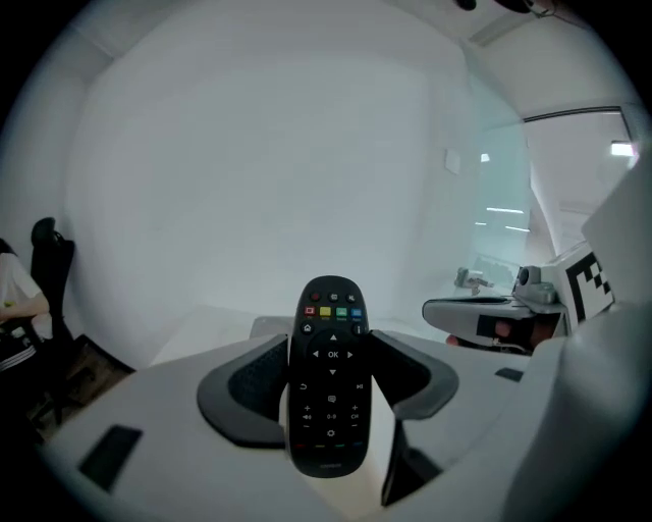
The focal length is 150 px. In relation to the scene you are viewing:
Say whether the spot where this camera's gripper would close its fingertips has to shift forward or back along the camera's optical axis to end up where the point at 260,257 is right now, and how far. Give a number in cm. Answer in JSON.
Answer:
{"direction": "forward", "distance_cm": 32.7}

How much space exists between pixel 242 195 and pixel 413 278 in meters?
0.65

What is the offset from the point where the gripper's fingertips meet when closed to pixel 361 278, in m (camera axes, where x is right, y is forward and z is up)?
(0.109, 0.404, -0.009)

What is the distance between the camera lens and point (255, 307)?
18.67 inches

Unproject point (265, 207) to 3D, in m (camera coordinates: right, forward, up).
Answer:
(-0.172, 0.402, 0.149)

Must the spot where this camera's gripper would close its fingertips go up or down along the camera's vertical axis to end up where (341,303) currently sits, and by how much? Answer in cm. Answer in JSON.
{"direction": "up", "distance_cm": 2.2}

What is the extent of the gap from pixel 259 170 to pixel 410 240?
53.2 centimetres

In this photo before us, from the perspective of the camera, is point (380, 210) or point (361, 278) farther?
point (361, 278)

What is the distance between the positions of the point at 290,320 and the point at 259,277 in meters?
0.18

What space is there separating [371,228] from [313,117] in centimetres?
38.1

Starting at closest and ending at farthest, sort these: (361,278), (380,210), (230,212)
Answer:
(230,212), (380,210), (361,278)

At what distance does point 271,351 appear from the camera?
8.8 cm

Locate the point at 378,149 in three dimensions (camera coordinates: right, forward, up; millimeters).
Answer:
(160, 405, 346)

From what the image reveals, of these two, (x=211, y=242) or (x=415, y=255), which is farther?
(x=415, y=255)

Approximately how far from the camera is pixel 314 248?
0.46 metres

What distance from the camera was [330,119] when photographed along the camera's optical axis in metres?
0.36

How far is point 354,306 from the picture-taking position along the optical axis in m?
0.11

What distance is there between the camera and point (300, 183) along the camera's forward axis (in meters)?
0.40

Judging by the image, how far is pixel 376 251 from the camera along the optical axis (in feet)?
1.63

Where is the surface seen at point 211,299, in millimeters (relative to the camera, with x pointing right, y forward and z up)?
(-390, 441, -131)

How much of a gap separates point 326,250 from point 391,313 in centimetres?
38.1

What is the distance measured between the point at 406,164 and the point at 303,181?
1.147 feet

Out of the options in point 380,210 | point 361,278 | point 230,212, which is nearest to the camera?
point 230,212

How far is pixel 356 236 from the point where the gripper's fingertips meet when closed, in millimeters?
392

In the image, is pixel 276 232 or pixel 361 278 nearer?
pixel 276 232

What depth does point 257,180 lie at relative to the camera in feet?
1.24

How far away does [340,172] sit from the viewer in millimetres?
410
